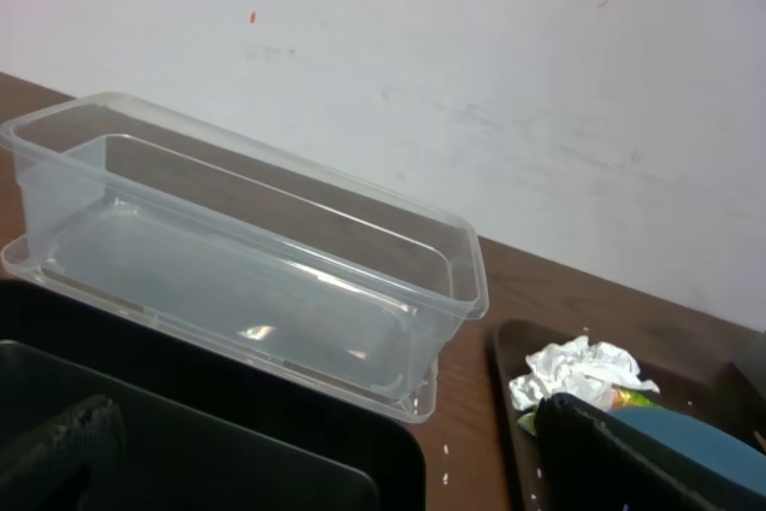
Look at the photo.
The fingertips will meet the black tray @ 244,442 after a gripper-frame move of 4.8cm to the left, 14.4cm down and 12.3cm forward.
